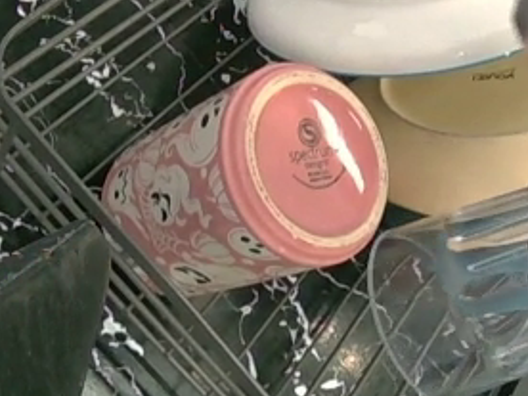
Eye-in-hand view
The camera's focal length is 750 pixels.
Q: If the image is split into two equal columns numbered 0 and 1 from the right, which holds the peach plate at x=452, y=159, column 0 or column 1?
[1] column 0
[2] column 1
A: 1
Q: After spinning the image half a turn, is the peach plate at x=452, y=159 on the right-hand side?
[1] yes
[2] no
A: 2
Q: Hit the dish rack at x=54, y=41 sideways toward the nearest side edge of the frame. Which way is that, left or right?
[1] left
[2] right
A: 1
